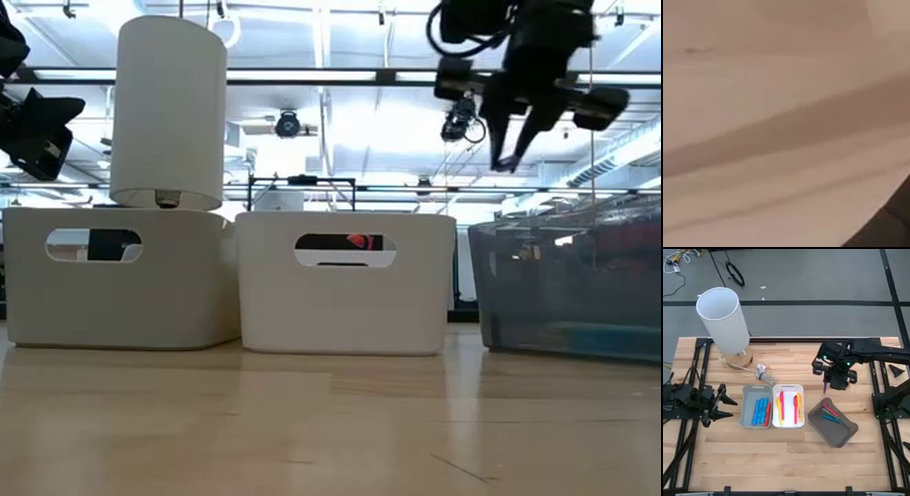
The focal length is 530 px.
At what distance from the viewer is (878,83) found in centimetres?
26.8

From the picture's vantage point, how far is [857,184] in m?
0.291

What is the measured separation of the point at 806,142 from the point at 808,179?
0.021 metres

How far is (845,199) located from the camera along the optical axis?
295mm

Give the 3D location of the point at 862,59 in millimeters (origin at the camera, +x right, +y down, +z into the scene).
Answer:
(38, -32, 264)

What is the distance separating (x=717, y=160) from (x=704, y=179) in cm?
1.3

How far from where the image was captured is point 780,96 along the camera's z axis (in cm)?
27.1

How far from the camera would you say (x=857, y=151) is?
28.1 centimetres

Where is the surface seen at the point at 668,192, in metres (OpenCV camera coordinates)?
(-0.055, 0.033, 0.290)

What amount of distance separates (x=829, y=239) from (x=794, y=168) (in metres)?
0.050

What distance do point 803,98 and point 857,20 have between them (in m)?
0.047

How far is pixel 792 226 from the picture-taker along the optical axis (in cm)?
30.2

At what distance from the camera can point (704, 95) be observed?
271mm

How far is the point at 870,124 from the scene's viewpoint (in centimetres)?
27.5

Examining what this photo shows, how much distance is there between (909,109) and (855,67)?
0.121 feet

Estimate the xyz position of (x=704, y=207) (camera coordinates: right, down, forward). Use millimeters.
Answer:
(-39, 42, 294)

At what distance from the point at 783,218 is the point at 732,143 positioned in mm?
53

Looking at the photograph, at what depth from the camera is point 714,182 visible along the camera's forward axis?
0.945 ft
